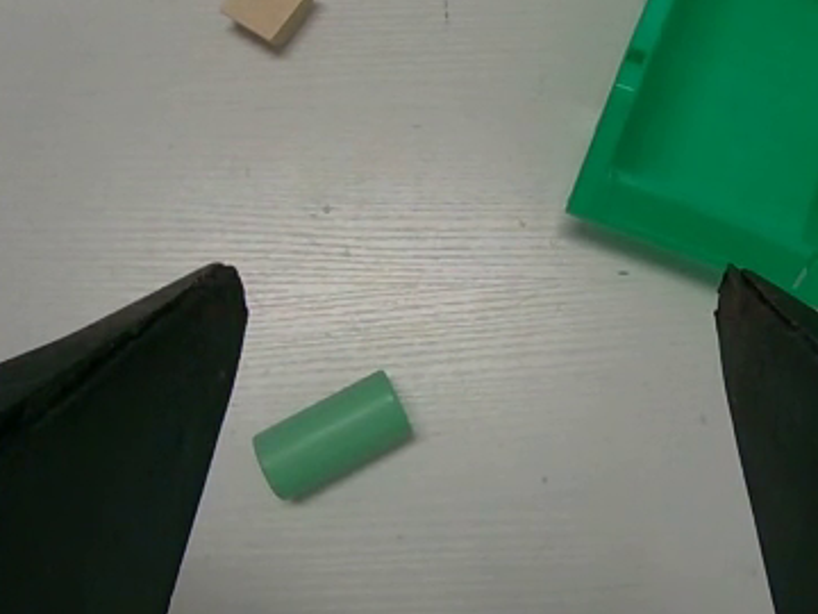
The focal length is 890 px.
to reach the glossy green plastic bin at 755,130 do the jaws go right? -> yes
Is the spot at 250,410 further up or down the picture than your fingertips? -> down
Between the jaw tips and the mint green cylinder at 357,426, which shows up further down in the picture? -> the mint green cylinder at 357,426
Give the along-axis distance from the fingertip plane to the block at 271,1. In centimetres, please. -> 25.3
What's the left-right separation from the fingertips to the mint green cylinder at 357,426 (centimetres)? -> left by 5.9
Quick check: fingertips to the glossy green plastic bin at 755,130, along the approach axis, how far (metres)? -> 0.218
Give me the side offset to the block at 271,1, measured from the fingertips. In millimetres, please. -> left by 112
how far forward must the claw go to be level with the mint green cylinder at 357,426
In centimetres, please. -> 7.2
